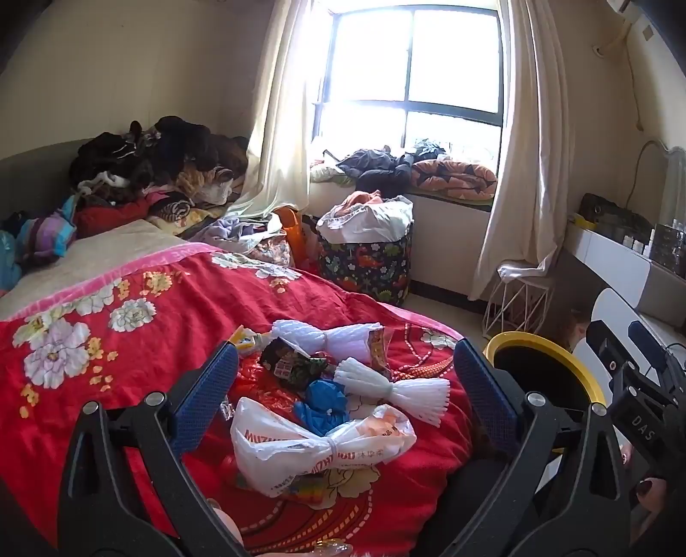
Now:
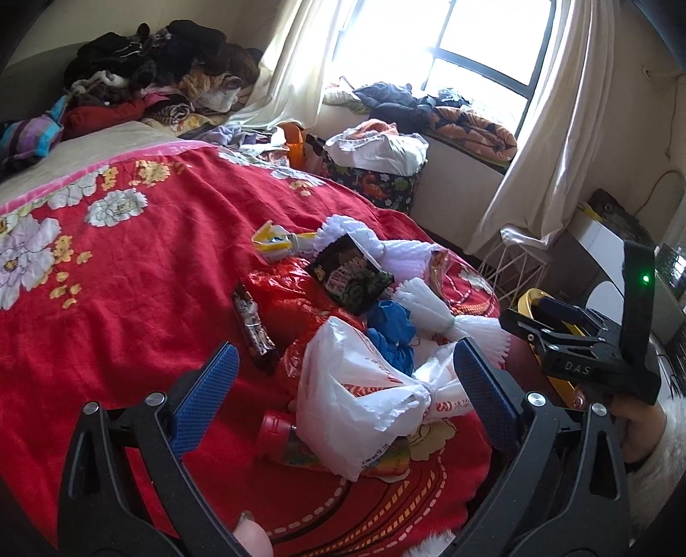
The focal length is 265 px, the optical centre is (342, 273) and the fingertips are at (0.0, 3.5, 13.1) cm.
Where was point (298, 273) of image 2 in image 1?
[255, 365]
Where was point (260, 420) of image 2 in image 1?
[226, 461]
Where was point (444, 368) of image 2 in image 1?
[353, 428]
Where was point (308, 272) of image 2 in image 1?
[261, 364]
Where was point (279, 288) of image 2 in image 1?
[240, 378]
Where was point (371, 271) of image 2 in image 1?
[304, 360]
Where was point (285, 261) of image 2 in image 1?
[251, 356]
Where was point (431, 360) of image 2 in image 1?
[351, 422]
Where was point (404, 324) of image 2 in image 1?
[333, 396]
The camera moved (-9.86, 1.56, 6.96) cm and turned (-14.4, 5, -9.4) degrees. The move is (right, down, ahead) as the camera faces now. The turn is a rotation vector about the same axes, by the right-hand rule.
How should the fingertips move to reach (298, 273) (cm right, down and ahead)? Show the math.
Same point in image 1: (255, 365)
Lens distortion: too large to triangulate
Depth ≈ 21.3 cm
Right of the camera = (x − centre x) × depth ÷ focal length = (298 − 342) × 21.3 ÷ 265 = -3.5 cm
Down from the camera = (y − centre y) × depth ÷ focal length = (273 − 273) × 21.3 ÷ 265 = 0.0 cm
Offset = (right, down, depth) − fingertips = (-3.5, 0.0, 21.3) − (0.0, 3.5, 13.1) = (-3.5, -3.5, 8.2) cm
Between the fingers? no
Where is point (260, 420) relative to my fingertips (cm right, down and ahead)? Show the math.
Same point in image 1: (226, 461)
Lens distortion: too large to triangulate
Depth ≈ 13.8 cm
Right of the camera ≈ -5.0 cm
Down from the camera ≈ 9.0 cm
Offset = (right, down, depth) − fingertips = (-5.0, 9.0, 13.8) − (0.0, 3.5, 13.1) = (-5.0, 5.5, 0.7) cm
Between the fingers? no
